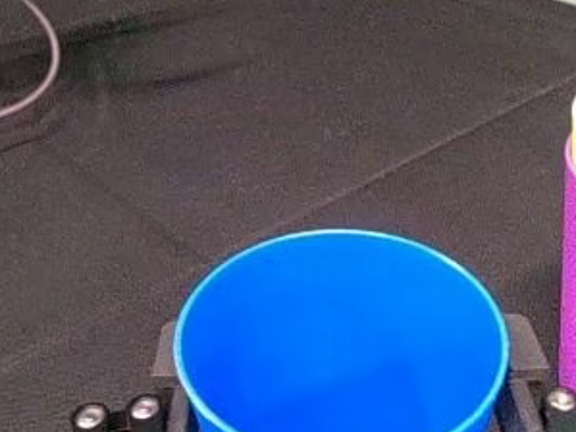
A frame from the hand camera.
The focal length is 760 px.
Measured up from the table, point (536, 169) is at 0.0 inches.
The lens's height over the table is 7.3 inches.
